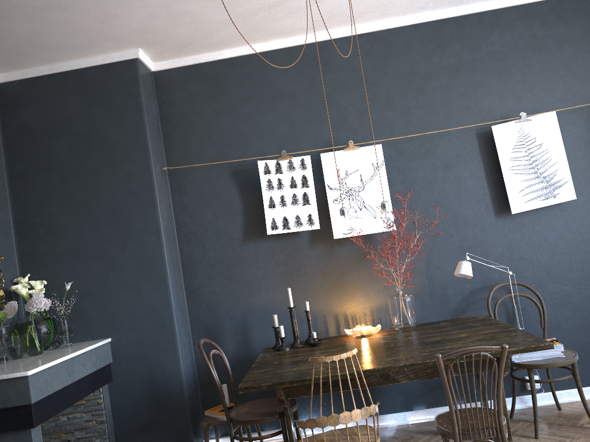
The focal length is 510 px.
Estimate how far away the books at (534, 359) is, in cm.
336.8
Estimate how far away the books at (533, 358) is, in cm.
336.9
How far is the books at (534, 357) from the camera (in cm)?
336.9
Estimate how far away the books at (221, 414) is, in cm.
363.2
